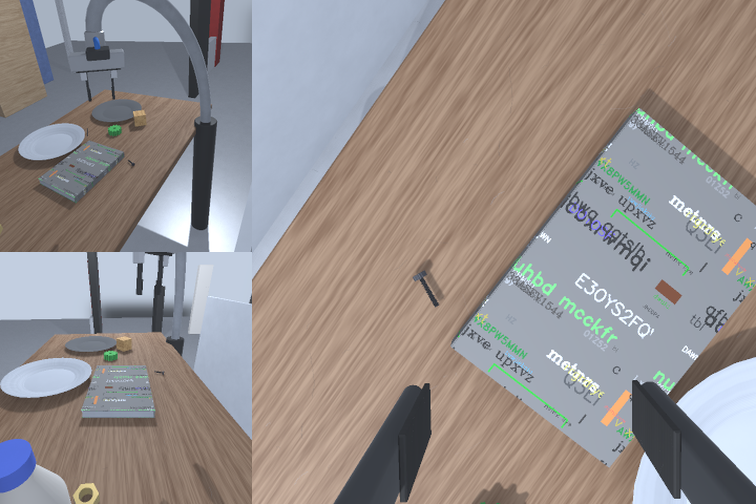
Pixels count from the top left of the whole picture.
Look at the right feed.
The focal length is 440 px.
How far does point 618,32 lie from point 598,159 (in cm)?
11.4

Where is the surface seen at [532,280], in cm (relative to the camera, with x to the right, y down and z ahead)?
(2.3, 2.3, 36.5)

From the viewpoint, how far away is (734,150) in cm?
38.9

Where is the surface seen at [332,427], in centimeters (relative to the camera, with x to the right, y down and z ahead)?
(-14.9, 15.3, 38.6)

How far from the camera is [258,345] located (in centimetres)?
37.9

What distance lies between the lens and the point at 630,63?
381mm

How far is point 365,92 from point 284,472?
80.1cm

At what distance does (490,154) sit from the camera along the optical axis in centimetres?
38.0

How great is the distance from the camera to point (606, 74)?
1.249ft

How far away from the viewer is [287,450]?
38.5 cm

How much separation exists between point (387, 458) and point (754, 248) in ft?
1.20

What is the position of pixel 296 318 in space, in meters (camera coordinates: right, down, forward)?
(-0.177, 0.056, 0.379)

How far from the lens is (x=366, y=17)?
78.8 cm

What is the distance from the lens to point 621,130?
363 millimetres

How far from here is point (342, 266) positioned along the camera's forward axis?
379 millimetres

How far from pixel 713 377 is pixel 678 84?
0.828 ft
